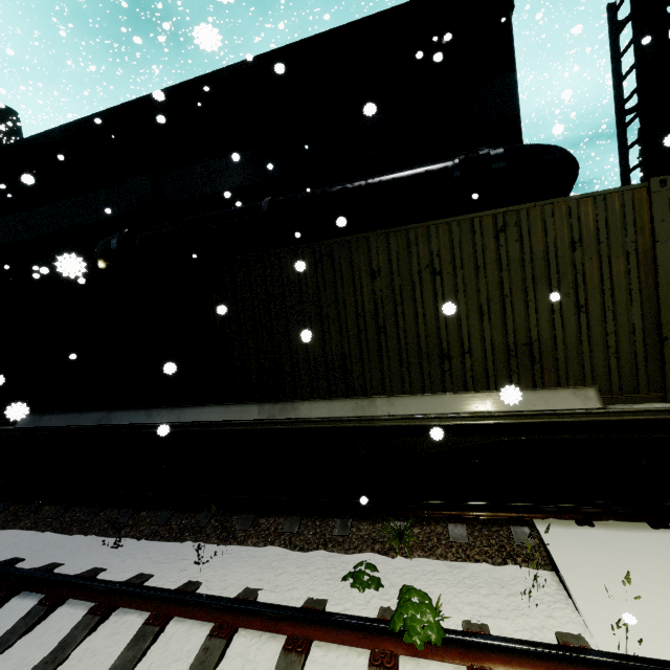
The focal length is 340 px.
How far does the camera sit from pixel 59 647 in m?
3.27

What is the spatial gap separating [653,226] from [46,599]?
26.9 feet

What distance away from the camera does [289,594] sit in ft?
11.9

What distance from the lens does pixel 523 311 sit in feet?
14.4

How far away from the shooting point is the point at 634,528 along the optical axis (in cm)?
402

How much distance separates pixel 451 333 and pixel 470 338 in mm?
253

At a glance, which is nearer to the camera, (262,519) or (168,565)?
(168,565)

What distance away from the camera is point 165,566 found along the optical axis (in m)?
4.36

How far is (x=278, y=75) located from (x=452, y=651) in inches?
493

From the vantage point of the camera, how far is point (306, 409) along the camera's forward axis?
5.12 m

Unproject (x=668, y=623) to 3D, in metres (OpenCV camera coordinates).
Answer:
(2.81, 2.43, 2.83)

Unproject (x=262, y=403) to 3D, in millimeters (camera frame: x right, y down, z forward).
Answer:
(-1172, 1105, 5398)

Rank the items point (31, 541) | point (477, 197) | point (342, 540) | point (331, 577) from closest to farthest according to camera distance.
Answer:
point (331, 577) < point (342, 540) < point (31, 541) < point (477, 197)

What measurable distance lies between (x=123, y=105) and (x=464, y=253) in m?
12.8

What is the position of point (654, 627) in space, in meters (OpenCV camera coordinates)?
(2.69, 2.46, 2.81)

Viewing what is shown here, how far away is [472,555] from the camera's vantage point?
13.3 feet

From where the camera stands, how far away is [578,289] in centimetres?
420

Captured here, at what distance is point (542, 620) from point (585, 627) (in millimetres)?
325

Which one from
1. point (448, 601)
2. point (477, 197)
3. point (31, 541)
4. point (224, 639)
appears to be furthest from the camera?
point (477, 197)

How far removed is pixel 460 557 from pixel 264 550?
8.38ft

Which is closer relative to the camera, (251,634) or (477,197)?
(251,634)

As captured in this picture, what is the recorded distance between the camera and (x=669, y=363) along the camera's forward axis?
3957 millimetres

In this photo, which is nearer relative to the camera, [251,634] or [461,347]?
[251,634]
